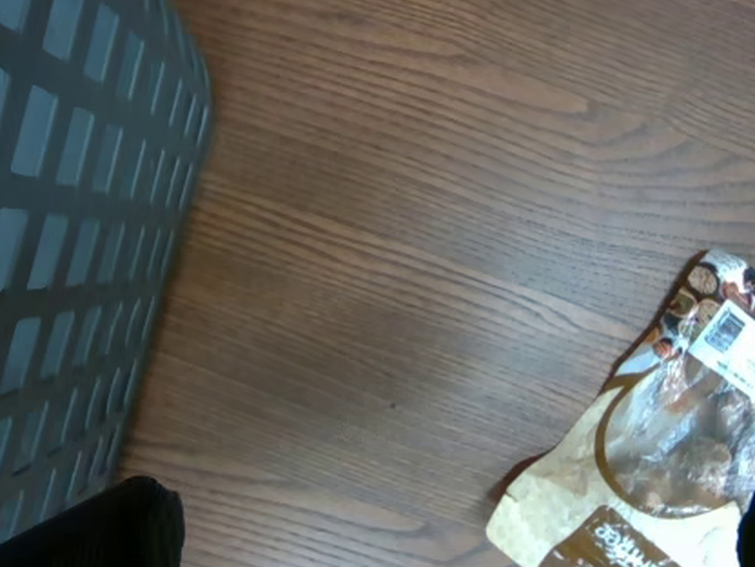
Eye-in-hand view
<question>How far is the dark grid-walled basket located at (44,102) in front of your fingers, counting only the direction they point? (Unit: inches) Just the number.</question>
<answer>4.7</answer>
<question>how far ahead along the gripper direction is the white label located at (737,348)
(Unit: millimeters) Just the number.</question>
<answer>231</answer>
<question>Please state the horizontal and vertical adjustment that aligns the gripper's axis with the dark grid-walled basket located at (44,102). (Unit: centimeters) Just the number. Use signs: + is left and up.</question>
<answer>[12.6, 4.9]</answer>
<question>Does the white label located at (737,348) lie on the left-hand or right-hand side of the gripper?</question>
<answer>right</answer>
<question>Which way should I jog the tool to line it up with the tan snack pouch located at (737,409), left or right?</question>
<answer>right</answer>
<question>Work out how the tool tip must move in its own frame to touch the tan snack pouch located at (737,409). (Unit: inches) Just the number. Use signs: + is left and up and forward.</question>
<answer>[-6.5, -5.3, 8.4]</answer>
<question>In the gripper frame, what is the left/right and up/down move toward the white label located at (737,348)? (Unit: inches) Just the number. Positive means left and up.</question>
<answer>[-6.6, -4.1]</answer>
